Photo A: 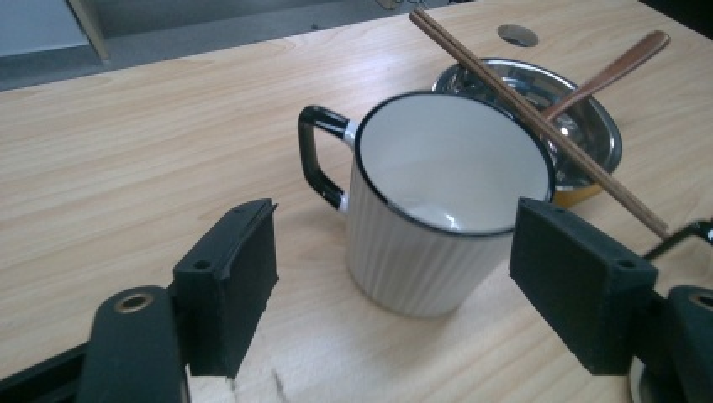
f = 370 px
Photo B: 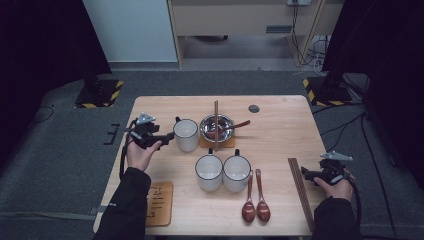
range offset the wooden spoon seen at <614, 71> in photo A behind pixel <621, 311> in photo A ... 20.3 centimeters
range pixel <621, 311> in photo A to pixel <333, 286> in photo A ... 16.8 centimeters
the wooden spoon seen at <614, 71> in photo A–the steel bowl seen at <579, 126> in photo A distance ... 5.1 centimeters
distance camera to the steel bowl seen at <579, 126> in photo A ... 27.0 centimeters
